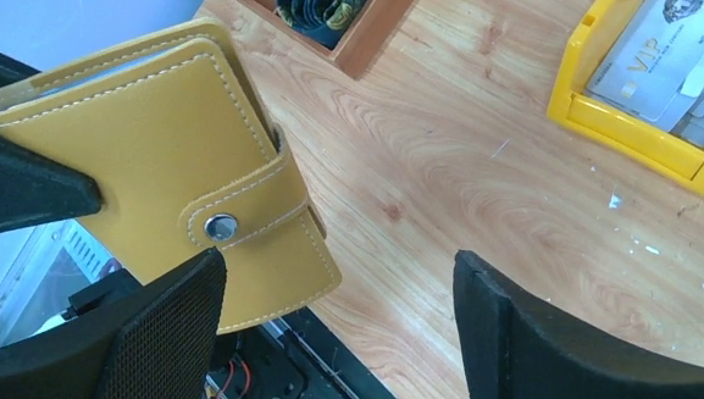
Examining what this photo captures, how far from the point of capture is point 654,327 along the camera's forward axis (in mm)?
352

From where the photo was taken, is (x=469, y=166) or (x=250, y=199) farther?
(x=469, y=166)

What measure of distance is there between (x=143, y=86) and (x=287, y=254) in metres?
0.070

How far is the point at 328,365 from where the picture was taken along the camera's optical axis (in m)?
0.465

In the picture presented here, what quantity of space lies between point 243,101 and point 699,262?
1.121ft

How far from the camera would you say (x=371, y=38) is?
1.529ft

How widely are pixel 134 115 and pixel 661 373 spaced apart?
12.6 centimetres

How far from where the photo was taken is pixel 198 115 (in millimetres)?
137

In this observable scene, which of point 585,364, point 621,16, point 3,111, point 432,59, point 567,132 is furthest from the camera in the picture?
point 432,59

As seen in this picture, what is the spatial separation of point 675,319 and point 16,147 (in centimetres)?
38.2

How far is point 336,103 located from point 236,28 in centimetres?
16.3

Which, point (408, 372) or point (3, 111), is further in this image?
point (408, 372)

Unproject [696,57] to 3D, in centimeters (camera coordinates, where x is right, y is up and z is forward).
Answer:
(22.9, 9.4, 34.1)

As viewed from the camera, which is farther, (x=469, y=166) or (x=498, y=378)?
(x=469, y=166)

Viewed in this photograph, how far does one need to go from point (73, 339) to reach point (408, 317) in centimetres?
36.6

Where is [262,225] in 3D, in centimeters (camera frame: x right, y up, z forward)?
(-2.7, -0.8, 16.3)

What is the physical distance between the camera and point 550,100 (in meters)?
0.369

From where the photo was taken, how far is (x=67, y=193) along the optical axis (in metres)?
0.145

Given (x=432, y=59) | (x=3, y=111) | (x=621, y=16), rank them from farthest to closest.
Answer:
(x=432, y=59), (x=621, y=16), (x=3, y=111)

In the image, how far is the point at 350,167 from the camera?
477 mm

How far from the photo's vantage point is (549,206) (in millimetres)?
395

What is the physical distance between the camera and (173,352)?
0.107 metres

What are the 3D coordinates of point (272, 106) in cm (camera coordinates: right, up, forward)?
(-8.0, 9.4, 52.9)
